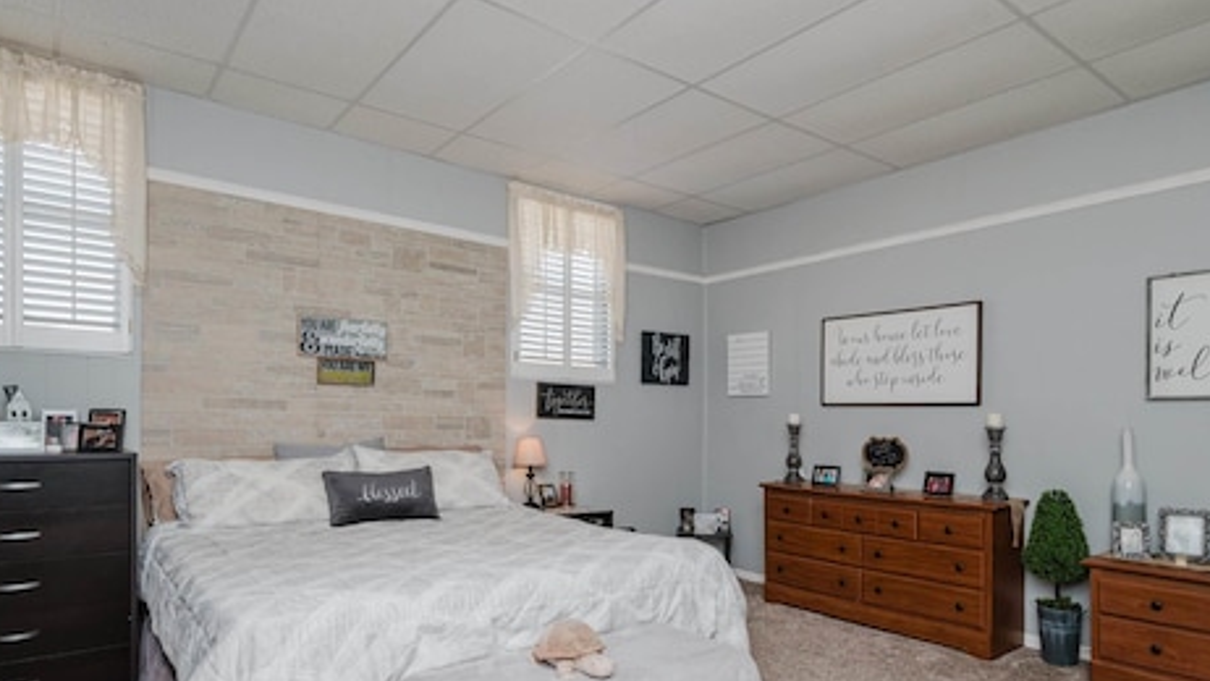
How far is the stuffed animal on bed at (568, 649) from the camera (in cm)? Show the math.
Endpoints: (532, 658), (612, 658)
Physical span ≈ 25.5 cm
Span in the image = 612 − 532 = 80 px
Focal length ≈ 750 px
Depth = focal length × physical span ÷ span in the image = 750 × 25.5 ÷ 80 = 239.1 cm
